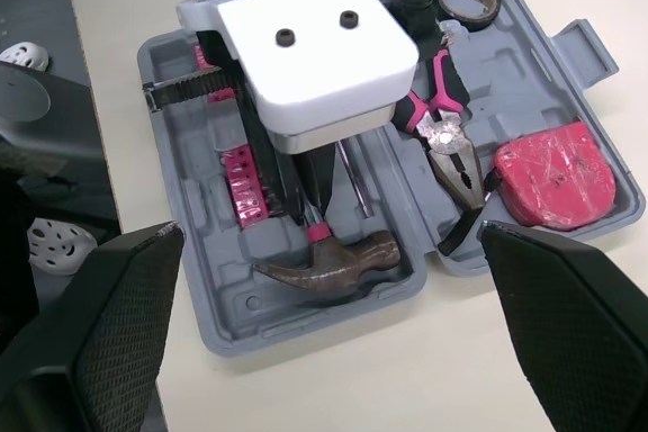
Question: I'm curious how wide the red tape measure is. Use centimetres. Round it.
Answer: Approx. 6 centimetres

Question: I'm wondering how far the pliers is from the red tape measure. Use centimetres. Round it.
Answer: Approx. 6 centimetres

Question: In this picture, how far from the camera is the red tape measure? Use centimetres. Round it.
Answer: Approx. 24 centimetres

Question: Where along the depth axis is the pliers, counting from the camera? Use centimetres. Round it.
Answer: Approx. 25 centimetres

